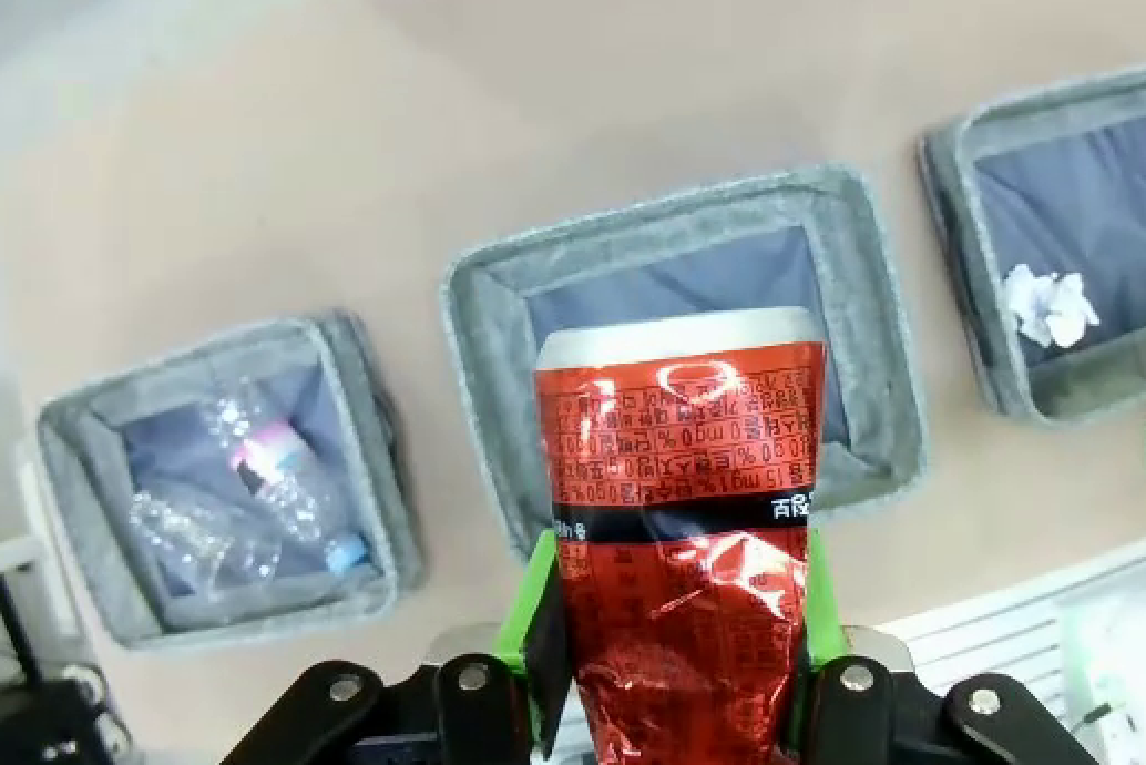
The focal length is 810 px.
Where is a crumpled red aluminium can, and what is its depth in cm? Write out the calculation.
Location: (681, 570)
Opposite edges: (567, 601), (807, 576)
Apparent span = sqrt((807 - 567)^2 + (601 - 576)^2) = 241 px
Physical span ≈ 3.9 cm
Depth = focal length * physical span / apparent span = 810 * 3.9 / 241 = 13.1 cm
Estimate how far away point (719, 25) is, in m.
0.56
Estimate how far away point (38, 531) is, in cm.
154.0
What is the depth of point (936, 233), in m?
0.56
